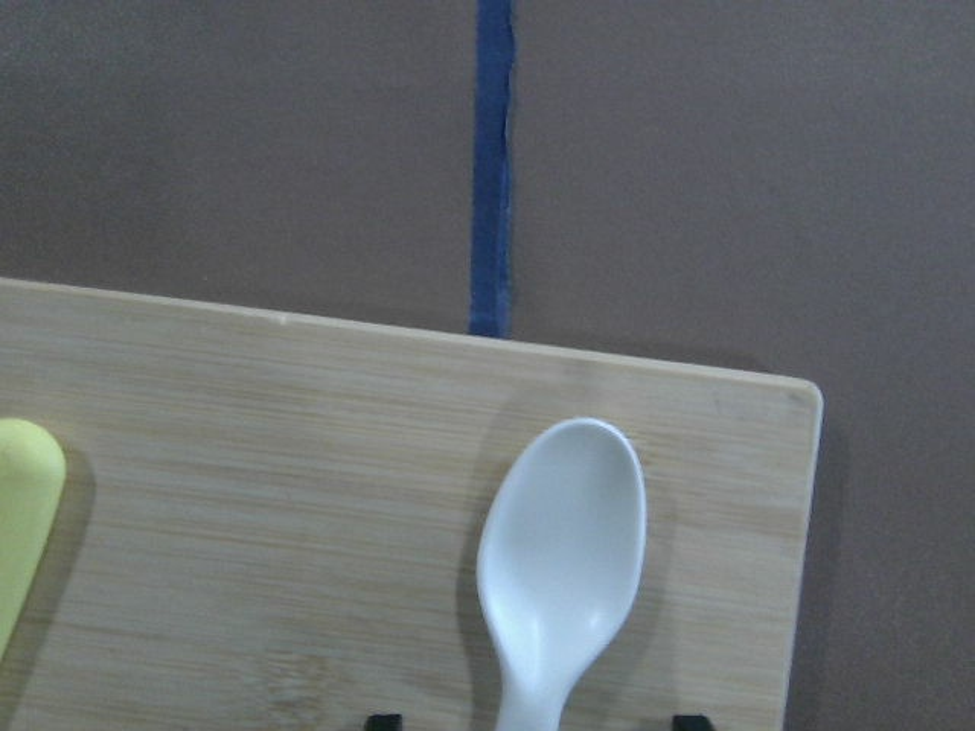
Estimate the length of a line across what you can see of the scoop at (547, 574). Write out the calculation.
Physical span ~ 3.5 cm
Endpoints: (477, 574), (640, 574)
Span in the image = 640 - 477 = 163 px
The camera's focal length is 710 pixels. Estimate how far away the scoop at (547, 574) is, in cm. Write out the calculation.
Distance from the camera = focal length * physical span / span in the image = 710 * 3.5 / 163 = 15.2 cm
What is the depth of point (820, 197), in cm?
17.6
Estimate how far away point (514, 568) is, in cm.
15.1
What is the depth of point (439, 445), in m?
0.163
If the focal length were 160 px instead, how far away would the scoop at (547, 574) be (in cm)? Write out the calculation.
Distance from the camera = focal length * physical span / span in the image = 160 * 3.5 / 163 = 3.4 cm
